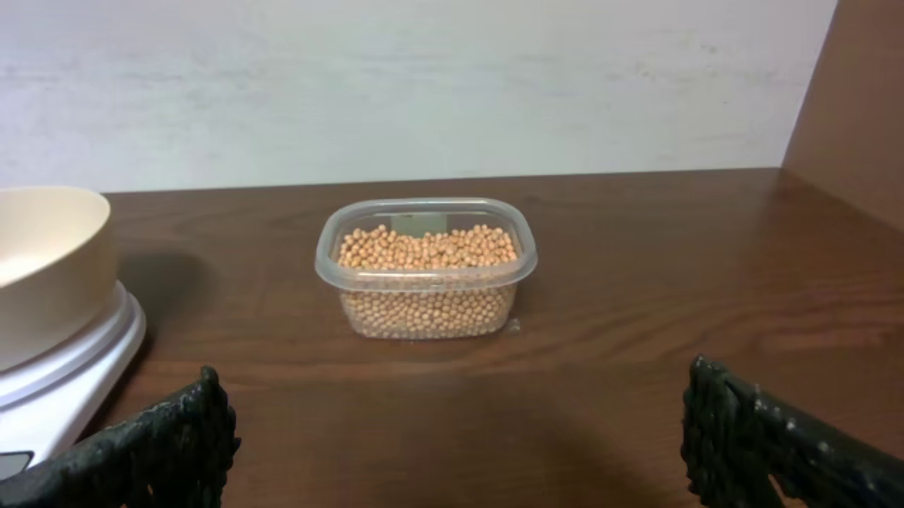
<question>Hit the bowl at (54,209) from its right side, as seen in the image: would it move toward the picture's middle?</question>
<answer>no</answer>
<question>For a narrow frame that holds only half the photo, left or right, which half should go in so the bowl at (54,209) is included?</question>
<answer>left</answer>
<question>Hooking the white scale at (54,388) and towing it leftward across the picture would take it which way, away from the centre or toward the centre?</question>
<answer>away from the centre</answer>
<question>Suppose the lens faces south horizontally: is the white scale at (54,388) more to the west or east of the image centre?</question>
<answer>east</answer>
